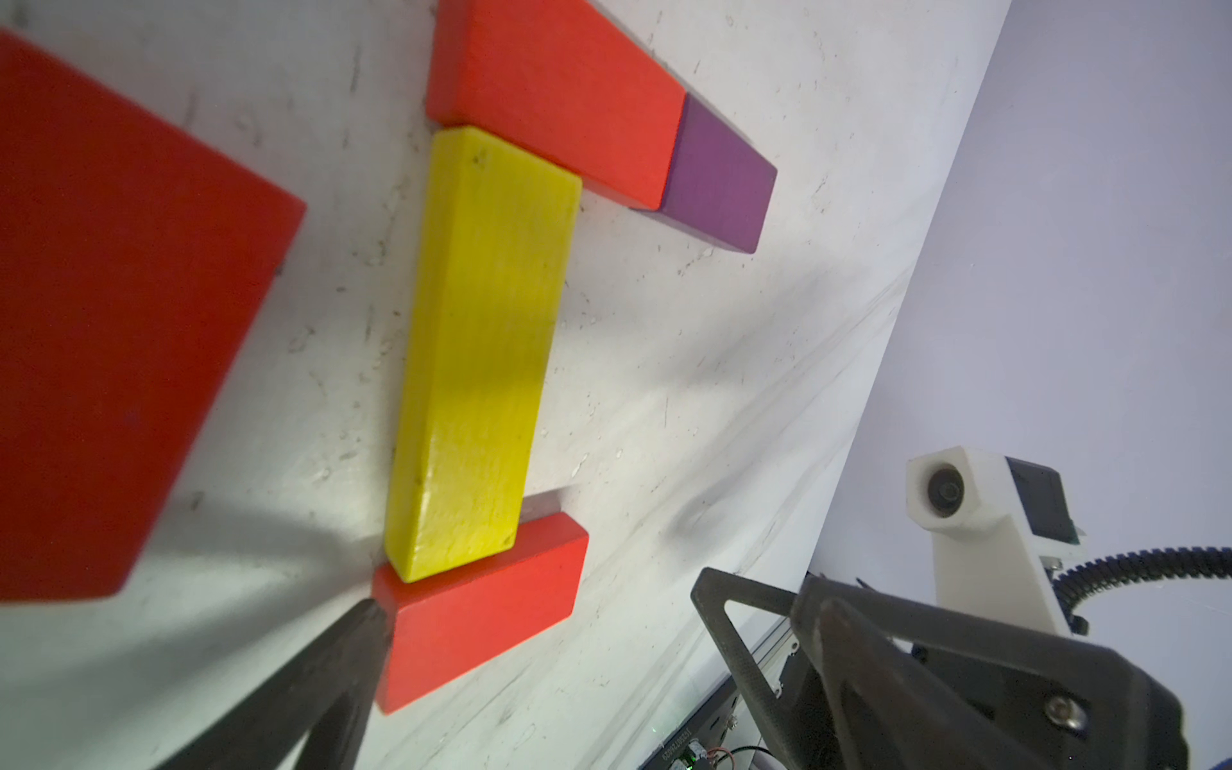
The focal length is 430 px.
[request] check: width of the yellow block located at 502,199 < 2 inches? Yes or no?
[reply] Yes.
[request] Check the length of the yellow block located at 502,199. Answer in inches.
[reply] 3 inches.
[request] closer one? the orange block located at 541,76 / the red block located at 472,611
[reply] The orange block.
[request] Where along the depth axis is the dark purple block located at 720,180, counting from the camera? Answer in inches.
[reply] 5 inches.
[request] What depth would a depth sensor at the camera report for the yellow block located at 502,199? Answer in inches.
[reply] 3 inches.
